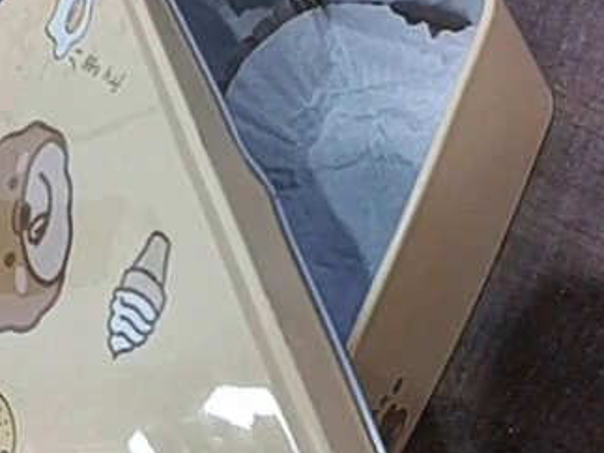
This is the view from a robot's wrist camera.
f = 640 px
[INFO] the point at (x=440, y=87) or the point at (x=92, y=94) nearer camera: the point at (x=92, y=94)
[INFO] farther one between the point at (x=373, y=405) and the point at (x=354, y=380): the point at (x=373, y=405)
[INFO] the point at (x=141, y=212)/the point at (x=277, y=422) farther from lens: the point at (x=141, y=212)
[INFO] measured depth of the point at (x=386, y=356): 12 centimetres
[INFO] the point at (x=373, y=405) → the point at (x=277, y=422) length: 3 centimetres
